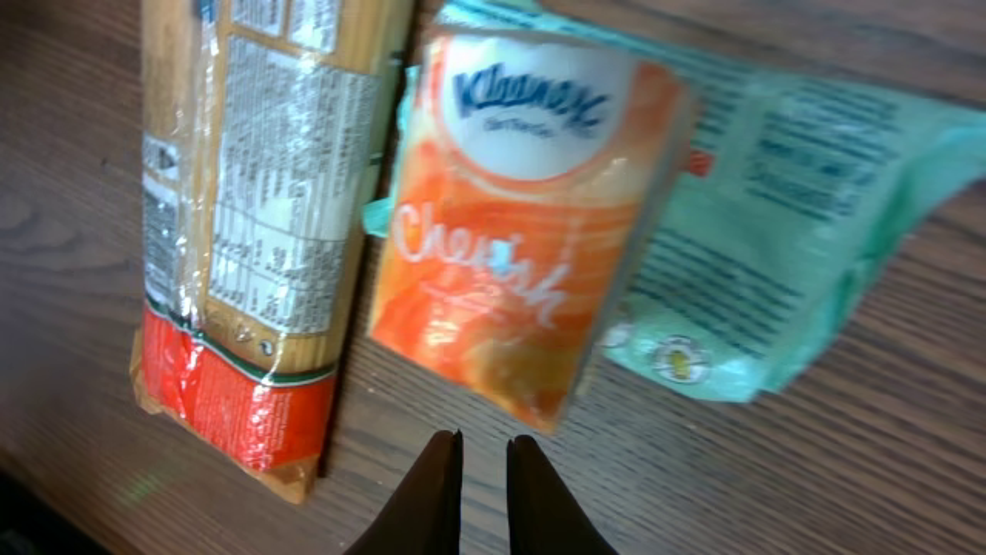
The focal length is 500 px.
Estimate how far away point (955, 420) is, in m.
0.119
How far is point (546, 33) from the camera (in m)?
0.090
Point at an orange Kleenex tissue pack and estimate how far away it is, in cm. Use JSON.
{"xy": [549, 131], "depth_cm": 8.8}
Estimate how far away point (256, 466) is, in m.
0.177
